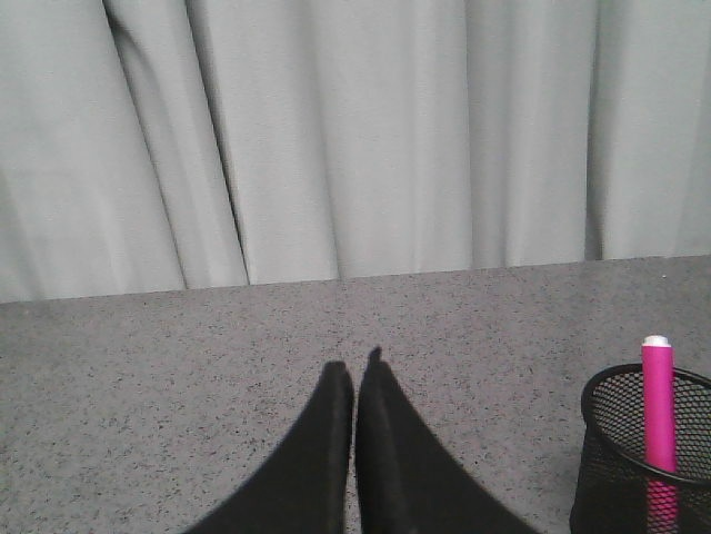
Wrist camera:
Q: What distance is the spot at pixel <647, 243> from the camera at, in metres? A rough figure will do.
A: Depth: 0.64 metres.
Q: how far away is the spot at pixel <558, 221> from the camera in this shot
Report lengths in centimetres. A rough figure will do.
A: 63 centimetres or so.
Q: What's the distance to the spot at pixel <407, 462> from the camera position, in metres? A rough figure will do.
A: Somewhere near 0.08 metres.
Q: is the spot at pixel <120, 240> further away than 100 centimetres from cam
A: No.
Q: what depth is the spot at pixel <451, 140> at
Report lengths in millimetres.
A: About 568 millimetres.
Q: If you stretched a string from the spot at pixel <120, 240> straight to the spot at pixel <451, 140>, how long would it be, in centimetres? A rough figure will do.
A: roughly 37 centimetres
